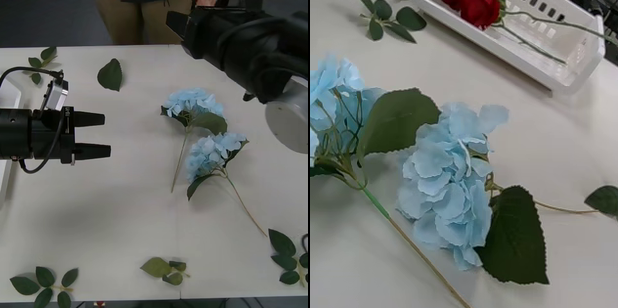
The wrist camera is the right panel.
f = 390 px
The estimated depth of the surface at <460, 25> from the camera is 68 centimeters.
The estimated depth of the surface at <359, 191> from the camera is 39 centimeters.
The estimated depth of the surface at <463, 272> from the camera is 37 centimeters.
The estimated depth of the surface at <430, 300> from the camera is 34 centimeters.
